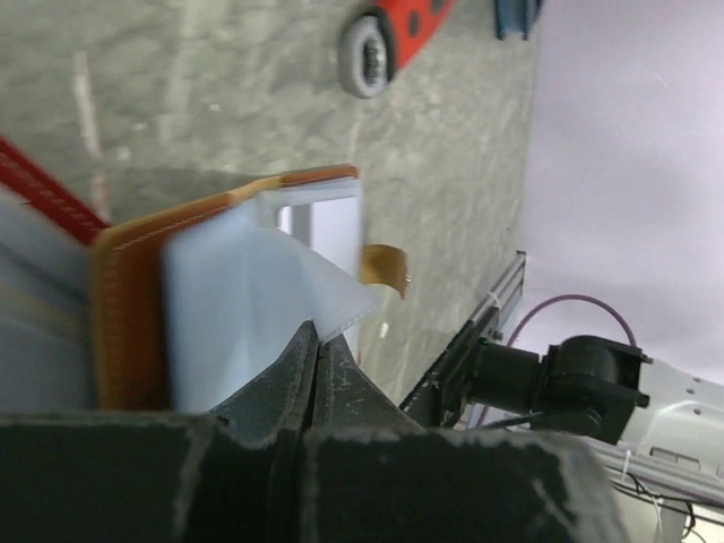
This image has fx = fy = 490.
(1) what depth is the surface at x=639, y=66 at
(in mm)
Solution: 601 mm.
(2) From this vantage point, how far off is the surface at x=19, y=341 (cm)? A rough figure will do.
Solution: 9 cm.
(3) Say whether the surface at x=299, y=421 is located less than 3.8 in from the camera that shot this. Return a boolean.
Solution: True
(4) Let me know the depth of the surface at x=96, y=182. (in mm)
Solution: 120 mm.
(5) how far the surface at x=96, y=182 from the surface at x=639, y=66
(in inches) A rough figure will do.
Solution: 26 in.
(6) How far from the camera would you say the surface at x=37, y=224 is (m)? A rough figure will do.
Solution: 0.10 m.
